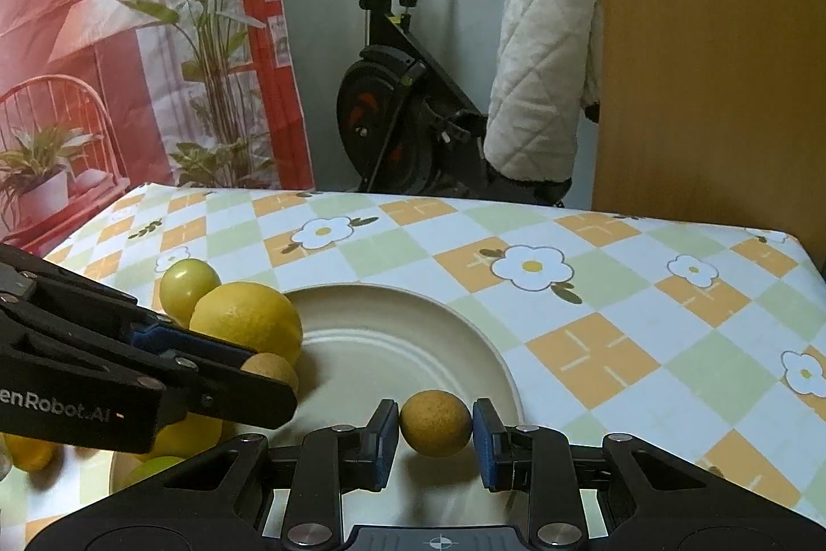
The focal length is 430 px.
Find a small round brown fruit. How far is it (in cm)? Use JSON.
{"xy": [434, 419], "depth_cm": 13.6}
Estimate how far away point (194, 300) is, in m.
0.24
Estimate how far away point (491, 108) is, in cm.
67.0
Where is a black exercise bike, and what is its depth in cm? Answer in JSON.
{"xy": [412, 134], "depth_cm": 110.8}
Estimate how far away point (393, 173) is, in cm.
125.8
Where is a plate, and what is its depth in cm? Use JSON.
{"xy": [374, 342], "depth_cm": 22.6}
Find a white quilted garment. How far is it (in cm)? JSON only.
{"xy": [548, 73], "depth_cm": 54.5}
